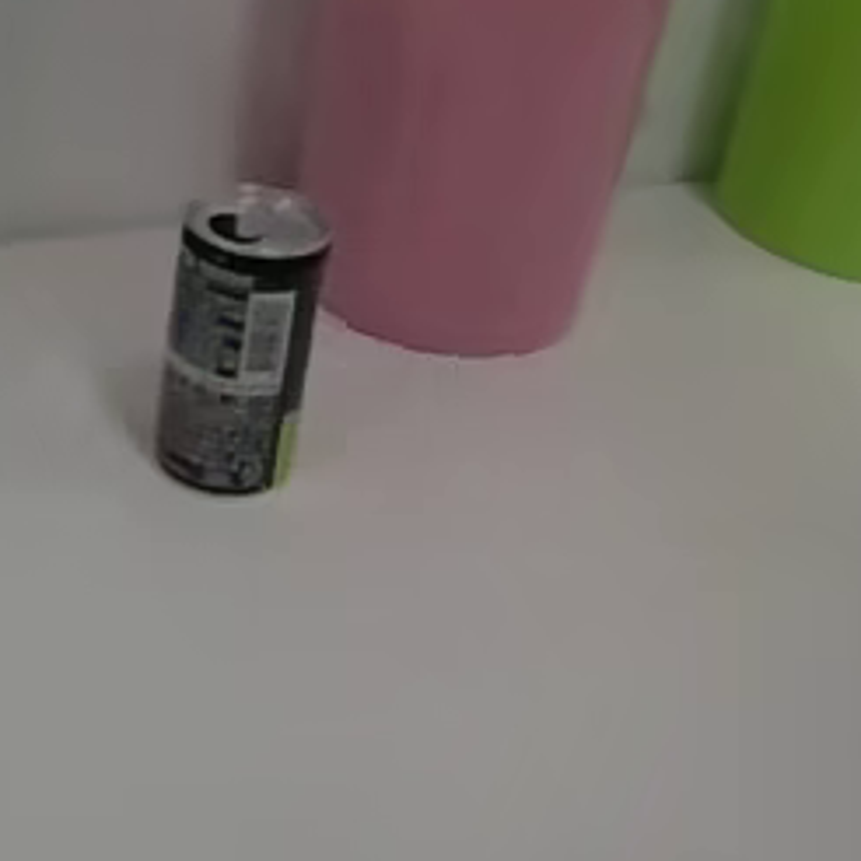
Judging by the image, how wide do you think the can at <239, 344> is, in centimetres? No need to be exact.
5

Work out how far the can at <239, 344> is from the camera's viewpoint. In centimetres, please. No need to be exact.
47

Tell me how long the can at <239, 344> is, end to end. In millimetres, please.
111

